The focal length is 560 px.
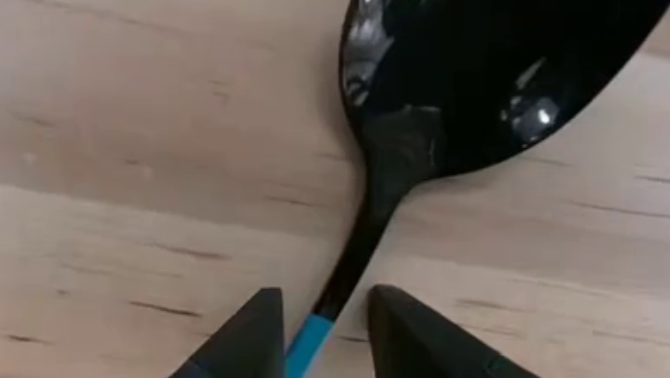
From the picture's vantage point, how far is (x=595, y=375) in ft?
0.409

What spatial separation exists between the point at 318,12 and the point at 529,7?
0.034 meters

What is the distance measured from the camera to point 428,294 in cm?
11.5

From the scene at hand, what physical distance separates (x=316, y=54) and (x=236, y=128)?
0.064 feet

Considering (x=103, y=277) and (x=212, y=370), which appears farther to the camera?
(x=103, y=277)

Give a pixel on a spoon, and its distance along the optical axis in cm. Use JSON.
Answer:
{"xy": [487, 42], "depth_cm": 8.8}

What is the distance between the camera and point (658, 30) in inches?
4.20

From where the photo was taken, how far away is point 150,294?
0.108 m

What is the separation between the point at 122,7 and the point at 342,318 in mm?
72

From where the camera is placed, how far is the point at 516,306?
0.387 feet

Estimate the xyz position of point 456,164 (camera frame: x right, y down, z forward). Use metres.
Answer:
(0.020, -0.004, 0.098)

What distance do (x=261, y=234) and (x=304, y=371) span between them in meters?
0.031

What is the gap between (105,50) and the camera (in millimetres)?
95

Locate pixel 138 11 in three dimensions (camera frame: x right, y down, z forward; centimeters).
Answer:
(-3.4, -3.1, 9.4)

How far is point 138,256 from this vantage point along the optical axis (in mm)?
105

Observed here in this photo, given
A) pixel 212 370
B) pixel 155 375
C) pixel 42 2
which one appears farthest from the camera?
pixel 155 375

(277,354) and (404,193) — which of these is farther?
(404,193)

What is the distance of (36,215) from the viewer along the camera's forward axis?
0.101 metres
